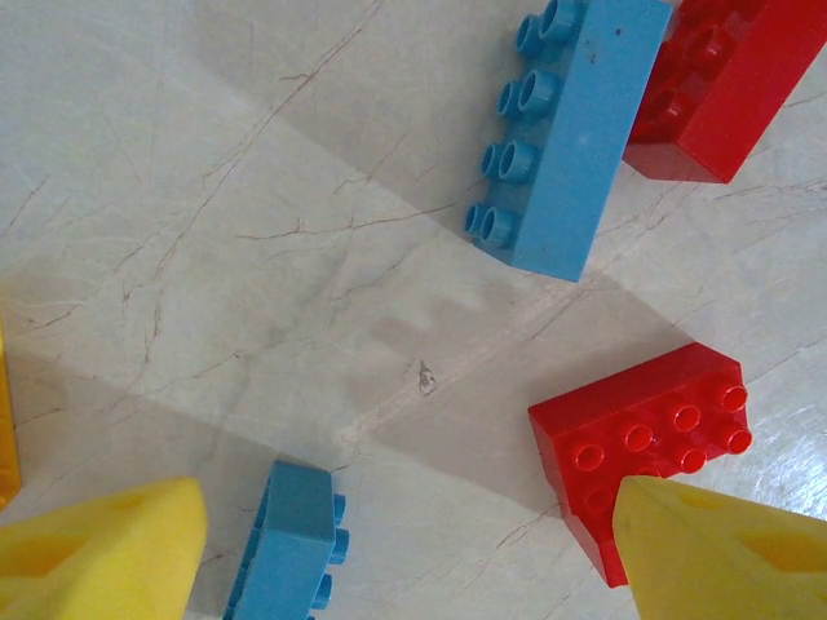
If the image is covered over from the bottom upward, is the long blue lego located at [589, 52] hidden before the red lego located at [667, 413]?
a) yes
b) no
b)
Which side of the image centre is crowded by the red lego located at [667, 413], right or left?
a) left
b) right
b)
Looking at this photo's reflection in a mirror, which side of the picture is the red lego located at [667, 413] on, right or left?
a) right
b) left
b)
